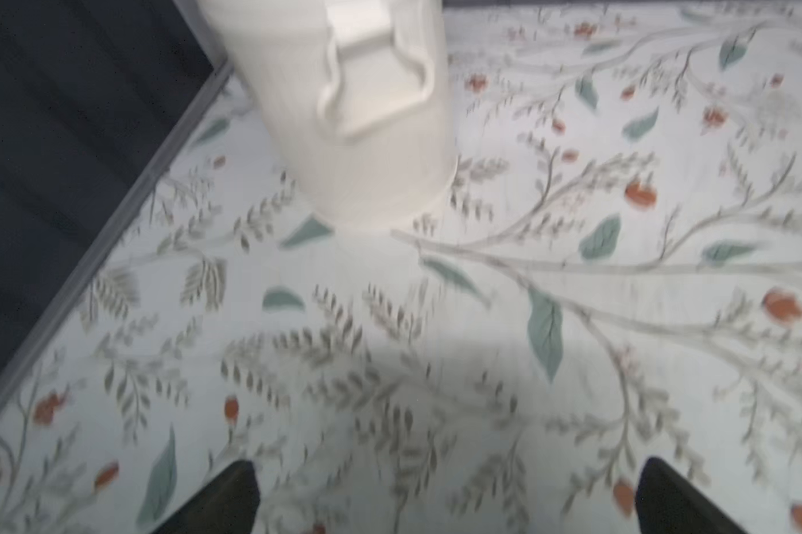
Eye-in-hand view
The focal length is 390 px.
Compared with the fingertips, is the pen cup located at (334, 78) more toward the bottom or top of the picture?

Top

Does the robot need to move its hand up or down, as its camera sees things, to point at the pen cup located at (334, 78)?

Up

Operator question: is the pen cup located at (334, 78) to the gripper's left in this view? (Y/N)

Y

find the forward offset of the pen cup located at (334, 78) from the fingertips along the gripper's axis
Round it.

8 centimetres

